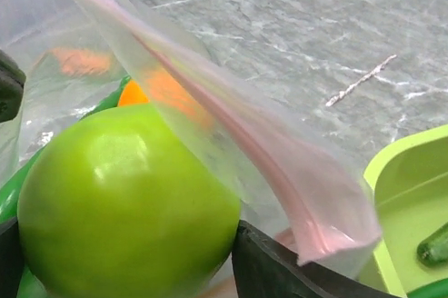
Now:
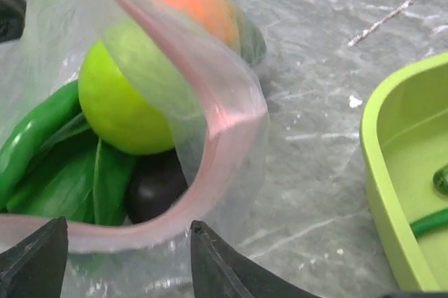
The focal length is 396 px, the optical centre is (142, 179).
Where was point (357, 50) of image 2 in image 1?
[335, 111]
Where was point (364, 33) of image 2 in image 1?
[341, 94]
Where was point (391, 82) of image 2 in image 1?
[388, 152]
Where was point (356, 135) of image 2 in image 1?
hidden
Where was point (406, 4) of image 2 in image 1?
[378, 68]
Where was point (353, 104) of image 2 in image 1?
hidden
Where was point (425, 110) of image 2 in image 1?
[410, 181]
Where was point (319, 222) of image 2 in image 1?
hidden
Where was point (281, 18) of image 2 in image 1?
[260, 73]
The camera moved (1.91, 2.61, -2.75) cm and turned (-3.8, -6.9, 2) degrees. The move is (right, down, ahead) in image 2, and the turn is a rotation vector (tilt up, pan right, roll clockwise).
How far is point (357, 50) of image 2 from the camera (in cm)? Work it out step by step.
Match in image 1: (335, 111)
Lens distortion: small
Without the rotation = (335, 111) rotated by (3.8, 6.9, -2) degrees = (398, 70)
Parallax in x = 398 - 357 = 41 px
Pixels from centre = 398 - 142 = 256 px
Depth = (focal length * move right - pixels from centre * move ahead) / parallax = (396 * 1.91 - 256 * (-2.75)) / 41 = (756.36 - (-704)) / 41 = 1460.36 / 41 = 35.6 cm
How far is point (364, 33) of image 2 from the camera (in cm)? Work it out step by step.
Match in image 1: (341, 94)
Lens distortion: small
Without the rotation = (341, 94) rotated by (3.8, 6.9, -2) degrees = (405, 50)
Parallax in x = 405 - 364 = 41 px
Pixels from centre = 405 - 142 = 263 px
Depth = (focal length * move right - pixels from centre * move ahead) / parallax = (396 * 1.91 - 263 * (-2.75)) / 41 = (756.36 - (-723.25)) / 41 = 1479.61 / 41 = 36.1 cm
